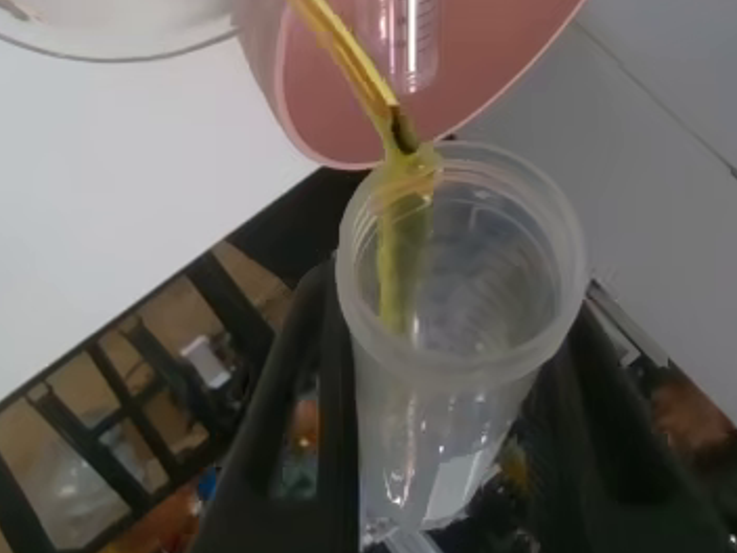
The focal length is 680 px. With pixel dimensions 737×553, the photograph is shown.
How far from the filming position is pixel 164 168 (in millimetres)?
300

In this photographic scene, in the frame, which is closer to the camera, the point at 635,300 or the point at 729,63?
the point at 729,63

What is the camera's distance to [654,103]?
1.334 ft

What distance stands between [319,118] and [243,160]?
11.2 centimetres

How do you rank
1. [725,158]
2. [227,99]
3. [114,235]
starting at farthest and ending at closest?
[725,158]
[114,235]
[227,99]

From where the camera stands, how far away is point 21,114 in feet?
0.755

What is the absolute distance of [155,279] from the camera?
0.366 m

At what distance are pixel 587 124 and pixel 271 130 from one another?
0.858 ft

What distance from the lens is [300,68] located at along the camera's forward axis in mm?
237

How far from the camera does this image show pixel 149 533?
81.7 centimetres

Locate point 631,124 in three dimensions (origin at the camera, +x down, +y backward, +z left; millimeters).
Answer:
(-98, -443, -170)

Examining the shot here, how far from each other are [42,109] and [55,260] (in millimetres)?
85

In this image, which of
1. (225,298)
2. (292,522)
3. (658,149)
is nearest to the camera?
(292,522)

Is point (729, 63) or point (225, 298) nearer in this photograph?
point (729, 63)

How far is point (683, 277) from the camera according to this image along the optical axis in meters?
0.524

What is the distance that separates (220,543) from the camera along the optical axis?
0.241 feet

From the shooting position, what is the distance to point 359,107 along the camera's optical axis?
0.842 ft

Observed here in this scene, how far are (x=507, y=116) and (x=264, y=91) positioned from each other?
44.5 centimetres

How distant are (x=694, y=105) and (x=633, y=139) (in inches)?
2.90

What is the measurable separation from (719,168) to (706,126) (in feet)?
0.098

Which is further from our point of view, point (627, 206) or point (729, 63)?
point (627, 206)

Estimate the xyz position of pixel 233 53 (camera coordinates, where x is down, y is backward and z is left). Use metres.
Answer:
(-0.088, -0.274, 0.053)

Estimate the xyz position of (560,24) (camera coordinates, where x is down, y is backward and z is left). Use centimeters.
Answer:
(-9.7, -26.7, -7.4)
